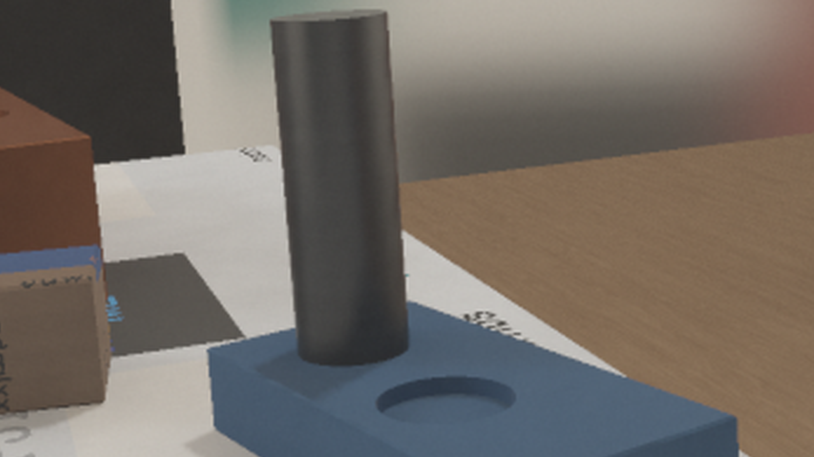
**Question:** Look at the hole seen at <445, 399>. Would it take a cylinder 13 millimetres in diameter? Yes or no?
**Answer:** yes

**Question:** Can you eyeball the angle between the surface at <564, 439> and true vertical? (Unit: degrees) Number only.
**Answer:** 90

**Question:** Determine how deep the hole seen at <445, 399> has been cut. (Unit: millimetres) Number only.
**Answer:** 3

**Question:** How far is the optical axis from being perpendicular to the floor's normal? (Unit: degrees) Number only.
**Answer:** 13

